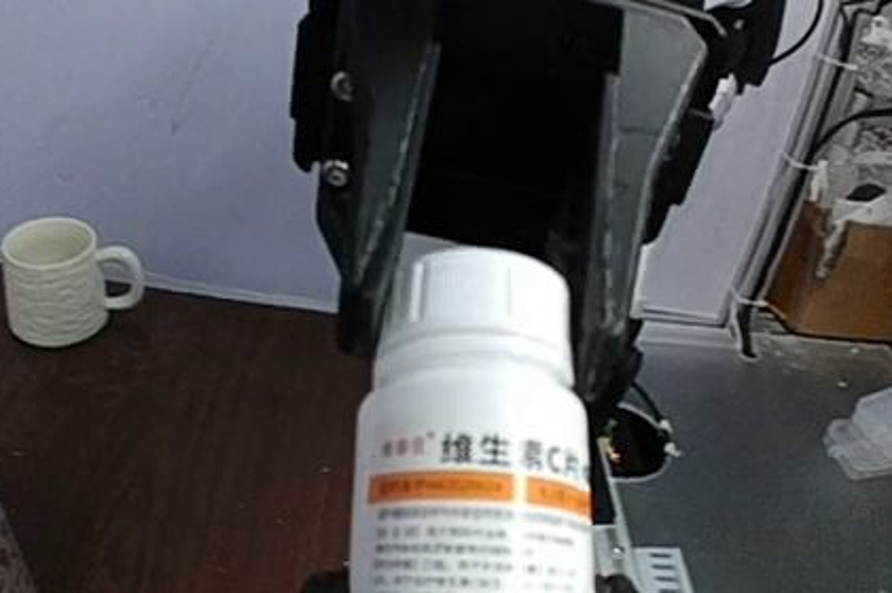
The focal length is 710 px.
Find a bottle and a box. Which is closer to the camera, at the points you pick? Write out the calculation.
Bottle: at (473, 507), depth ≈ 8.0 cm
Box: at (873, 293), depth ≈ 76.9 cm
Compare the depths: 8.0 < 76.9
Answer: bottle
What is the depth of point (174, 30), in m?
0.63
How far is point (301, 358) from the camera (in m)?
0.63
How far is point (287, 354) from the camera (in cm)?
63.1
